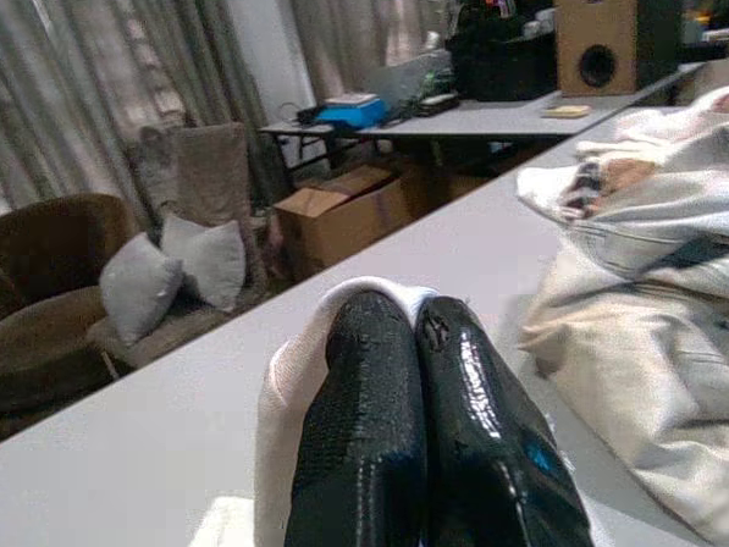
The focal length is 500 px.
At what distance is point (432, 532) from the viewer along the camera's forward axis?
6.4 cm

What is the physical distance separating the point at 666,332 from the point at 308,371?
371 mm

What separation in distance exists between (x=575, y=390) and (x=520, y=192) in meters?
0.517

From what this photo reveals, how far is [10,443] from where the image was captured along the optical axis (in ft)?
1.838

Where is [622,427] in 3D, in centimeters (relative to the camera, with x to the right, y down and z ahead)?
(17.6, 10.6, 33.7)

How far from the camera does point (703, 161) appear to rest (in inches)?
19.54

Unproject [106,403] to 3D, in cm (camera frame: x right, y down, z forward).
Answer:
(-30.6, 15.5, 58.7)

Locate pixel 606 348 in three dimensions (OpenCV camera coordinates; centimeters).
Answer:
(18.3, 5.7, 37.4)

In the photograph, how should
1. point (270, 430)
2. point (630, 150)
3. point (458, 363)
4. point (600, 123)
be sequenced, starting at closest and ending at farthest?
point (458, 363)
point (270, 430)
point (630, 150)
point (600, 123)

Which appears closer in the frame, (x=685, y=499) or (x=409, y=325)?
(x=409, y=325)

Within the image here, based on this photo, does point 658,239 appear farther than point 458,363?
Yes

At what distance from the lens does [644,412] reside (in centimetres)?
32.8

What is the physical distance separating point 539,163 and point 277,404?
0.965 metres

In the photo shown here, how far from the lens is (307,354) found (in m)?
0.101

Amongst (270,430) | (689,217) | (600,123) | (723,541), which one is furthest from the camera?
(600,123)

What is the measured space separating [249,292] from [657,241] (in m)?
1.097

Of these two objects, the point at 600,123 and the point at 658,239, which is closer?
the point at 658,239

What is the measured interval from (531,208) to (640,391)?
19.92 inches

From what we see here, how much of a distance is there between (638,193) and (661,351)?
0.677ft

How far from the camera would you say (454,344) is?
7.4 cm

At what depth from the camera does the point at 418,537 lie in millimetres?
62

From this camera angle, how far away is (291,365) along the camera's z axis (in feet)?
0.339

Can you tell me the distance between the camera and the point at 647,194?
48.7cm
